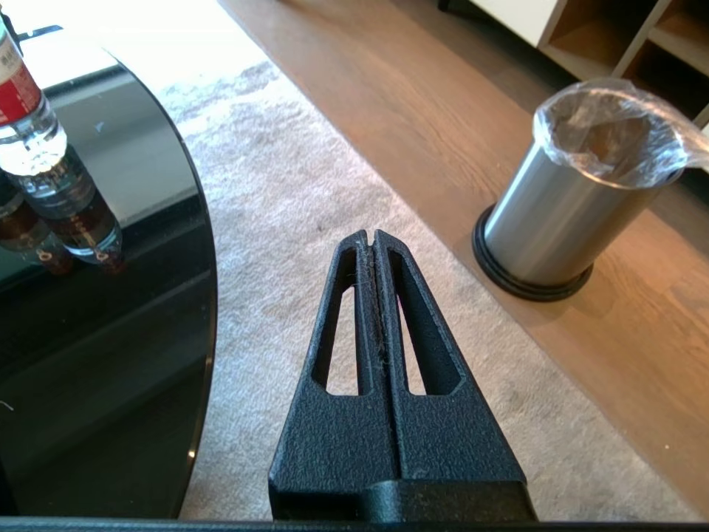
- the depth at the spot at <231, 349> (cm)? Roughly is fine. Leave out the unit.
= 80
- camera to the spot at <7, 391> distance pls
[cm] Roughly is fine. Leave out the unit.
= 32
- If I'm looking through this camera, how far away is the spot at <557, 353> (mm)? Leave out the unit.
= 850
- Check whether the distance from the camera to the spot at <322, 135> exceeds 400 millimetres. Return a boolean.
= True
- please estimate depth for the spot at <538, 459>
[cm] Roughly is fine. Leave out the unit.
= 75
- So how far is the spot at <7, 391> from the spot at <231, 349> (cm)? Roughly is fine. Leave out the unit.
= 48
